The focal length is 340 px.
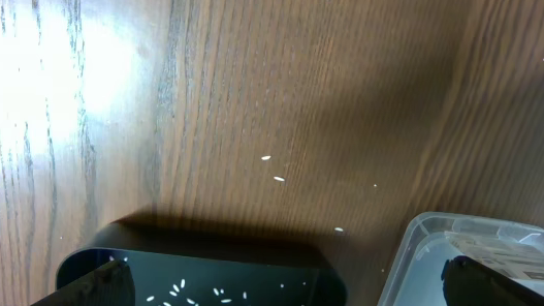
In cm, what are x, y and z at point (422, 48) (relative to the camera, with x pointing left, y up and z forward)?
(-10.4, 7.2, 22.7)

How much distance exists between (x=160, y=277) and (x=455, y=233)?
0.790ft

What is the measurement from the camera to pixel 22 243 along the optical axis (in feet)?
0.793

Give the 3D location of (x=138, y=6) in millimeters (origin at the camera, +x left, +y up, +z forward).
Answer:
(79, 87, 203)

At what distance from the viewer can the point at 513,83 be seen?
0.241 m

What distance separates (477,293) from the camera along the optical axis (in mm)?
74

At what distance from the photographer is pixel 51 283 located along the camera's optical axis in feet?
0.835

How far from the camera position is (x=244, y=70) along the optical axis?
0.220 meters

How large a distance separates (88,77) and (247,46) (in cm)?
10.0

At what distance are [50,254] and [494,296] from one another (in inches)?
10.91

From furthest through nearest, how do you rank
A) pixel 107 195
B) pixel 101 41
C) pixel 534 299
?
1. pixel 107 195
2. pixel 101 41
3. pixel 534 299

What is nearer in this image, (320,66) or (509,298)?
(509,298)

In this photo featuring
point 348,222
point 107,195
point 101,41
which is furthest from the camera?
point 348,222

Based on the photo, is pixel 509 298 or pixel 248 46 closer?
pixel 509 298

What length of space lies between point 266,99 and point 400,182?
12.3cm

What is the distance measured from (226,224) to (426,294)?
0.181 m

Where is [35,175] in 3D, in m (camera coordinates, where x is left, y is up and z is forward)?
(0.157, -0.015, 0.228)

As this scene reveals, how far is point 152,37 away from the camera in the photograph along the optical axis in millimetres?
209

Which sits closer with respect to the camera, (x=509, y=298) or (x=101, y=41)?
(x=509, y=298)

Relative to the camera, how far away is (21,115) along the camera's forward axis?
0.706ft

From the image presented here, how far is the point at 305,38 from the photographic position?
0.713 feet

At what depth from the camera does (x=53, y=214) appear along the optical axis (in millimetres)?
237

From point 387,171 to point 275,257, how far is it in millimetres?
107
